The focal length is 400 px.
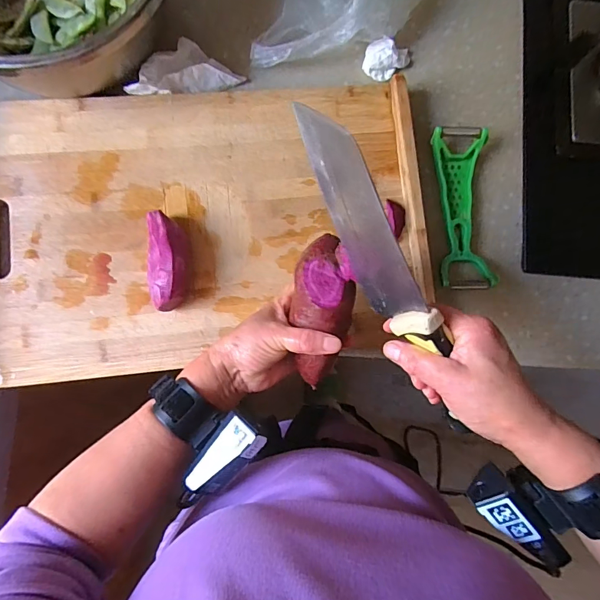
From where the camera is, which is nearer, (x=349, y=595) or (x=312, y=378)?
(x=349, y=595)

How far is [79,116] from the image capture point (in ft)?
1.42

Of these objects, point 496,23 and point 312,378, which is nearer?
point 312,378

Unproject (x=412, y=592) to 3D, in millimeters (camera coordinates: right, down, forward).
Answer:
(57, 148, 202)

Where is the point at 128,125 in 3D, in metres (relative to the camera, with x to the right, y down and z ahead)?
(-0.187, -0.190, 0.436)

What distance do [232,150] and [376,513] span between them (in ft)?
1.24

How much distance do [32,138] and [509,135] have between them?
1.783 feet

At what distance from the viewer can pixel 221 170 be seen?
44.4 cm

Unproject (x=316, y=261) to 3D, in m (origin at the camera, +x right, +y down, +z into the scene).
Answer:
(0.014, -0.031, 0.326)

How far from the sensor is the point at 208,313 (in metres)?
0.42

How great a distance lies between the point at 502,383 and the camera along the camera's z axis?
9.89 inches

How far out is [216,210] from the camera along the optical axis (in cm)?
44.0

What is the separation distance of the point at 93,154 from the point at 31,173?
0.07m

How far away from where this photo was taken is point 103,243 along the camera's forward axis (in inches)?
16.67

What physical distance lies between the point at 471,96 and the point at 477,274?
23.1 cm

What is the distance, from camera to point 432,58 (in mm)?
500

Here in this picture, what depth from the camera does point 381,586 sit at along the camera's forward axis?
204 mm

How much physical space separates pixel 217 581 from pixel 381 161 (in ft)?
1.36

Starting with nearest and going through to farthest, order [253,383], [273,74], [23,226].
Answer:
[253,383]
[23,226]
[273,74]

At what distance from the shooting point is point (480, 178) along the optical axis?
0.48 meters

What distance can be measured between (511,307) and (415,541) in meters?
0.32

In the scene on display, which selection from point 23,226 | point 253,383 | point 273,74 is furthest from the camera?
point 273,74

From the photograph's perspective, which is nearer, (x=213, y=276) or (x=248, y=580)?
(x=248, y=580)
